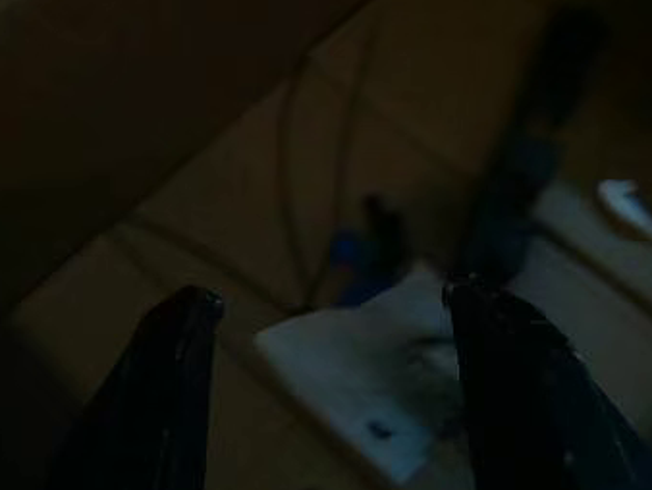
| depth of the paper @ 377,375 (cm) | 34.8 |
| 3D dist the paper @ 377,375 to pixel 404,83 (cm) | 17.0 |
| pixel 357,404 / pixel 328,463 distance (cm) | 2.9 |
| pixel 597,203 behind pixel 328,463 (depth) (cm) | 6.3 |
| pixel 257,467 depth (cm) | 34.4 |
| pixel 404,83 distance from lens (cm) | 43.4 |
| pixel 296,400 depth (cm) | 35.2 |
| distant one of pixel 323,80, pixel 357,404 | pixel 323,80 |
